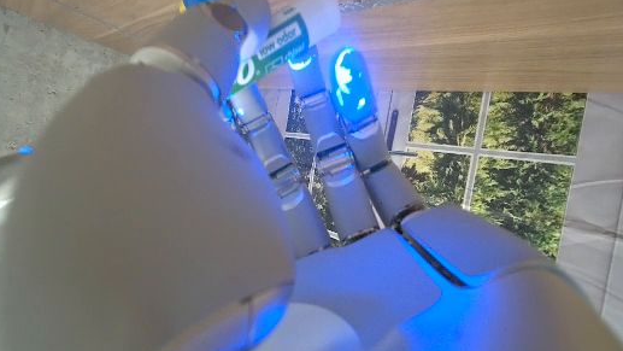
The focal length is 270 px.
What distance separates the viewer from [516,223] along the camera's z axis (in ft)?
1.300

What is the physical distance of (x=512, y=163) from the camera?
0.408 m

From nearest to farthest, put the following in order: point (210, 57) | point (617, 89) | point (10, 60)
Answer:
point (210, 57) < point (617, 89) < point (10, 60)

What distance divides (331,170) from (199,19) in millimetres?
80

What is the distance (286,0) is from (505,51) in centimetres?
25.7

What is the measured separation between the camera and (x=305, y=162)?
0.666 meters

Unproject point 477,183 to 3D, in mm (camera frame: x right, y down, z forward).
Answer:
(266, 13, 432)

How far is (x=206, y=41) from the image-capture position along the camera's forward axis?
0.084m

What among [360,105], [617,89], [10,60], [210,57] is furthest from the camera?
[10,60]

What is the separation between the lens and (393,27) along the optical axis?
0.314 metres

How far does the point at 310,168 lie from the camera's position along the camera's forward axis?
2.150 feet

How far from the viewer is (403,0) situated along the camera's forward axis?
0.870 feet

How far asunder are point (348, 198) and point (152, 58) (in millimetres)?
92

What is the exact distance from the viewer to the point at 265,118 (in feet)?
0.493

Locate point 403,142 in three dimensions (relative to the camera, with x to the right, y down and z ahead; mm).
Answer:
(174, -57, 514)

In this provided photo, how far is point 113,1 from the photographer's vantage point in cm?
42.5

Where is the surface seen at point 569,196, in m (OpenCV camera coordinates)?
(0.347, 0.025, 0.365)

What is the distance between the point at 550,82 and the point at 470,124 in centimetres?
10.8

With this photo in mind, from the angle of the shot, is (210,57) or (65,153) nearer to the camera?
(65,153)

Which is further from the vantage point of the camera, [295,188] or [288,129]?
[288,129]

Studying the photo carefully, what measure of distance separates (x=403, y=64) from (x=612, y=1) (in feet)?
0.716
